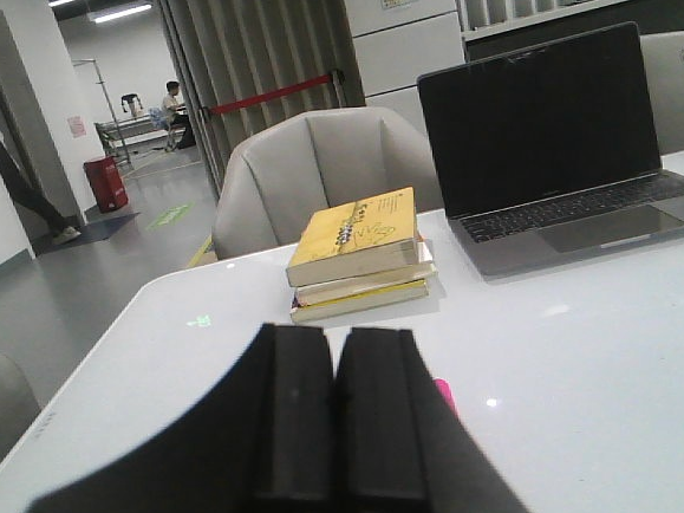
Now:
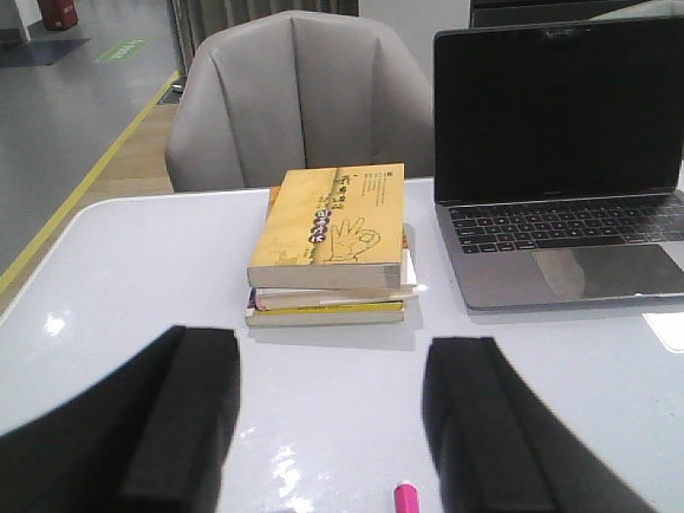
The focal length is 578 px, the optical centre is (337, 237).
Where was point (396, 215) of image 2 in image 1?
[408, 214]
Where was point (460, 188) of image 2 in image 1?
[467, 204]
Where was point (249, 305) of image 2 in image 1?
[293, 306]
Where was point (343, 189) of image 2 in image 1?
[362, 211]
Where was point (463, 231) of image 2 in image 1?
[474, 230]
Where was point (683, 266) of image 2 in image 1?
[673, 213]
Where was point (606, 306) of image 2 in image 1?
[607, 252]
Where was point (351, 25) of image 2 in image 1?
[357, 113]
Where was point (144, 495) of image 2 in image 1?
on the gripper
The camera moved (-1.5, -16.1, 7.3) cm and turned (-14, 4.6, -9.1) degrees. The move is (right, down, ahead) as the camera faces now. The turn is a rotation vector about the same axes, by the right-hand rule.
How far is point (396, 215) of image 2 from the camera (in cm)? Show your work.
Match in image 1: (408, 214)
Lens distortion: small
With the camera's turn undone = (408, 214) rotated by (14, -4.6, 9.1) degrees = (377, 78)
Shift in y = 78 - 215 = -137 px
Pixels from centre = 78 - 237 = -159 px
Depth = (focal length * move down - pixels from centre * move ahead) / shift = (578 * (-16.1) - (-159) * 7.3) / (-137) = (-9305.8 - (-1160.7)) / (-137) = -8145.1 / (-137) = 59.5 cm
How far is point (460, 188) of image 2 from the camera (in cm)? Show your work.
Match in image 1: (467, 204)
Lens distortion: small
With the camera's turn undone = (467, 204) rotated by (14, -4.6, 9.1) degrees = (438, 78)
Shift in y = 78 - 188 = -110 px
Pixels from centre = 78 - 237 = -159 px
Depth = (focal length * move down - pixels from centre * move ahead) / shift = (578 * (-16.1) - (-159) * 7.3) / (-110) = (-9305.8 - (-1160.7)) / (-110) = -8145.1 / (-110) = 74.0 cm
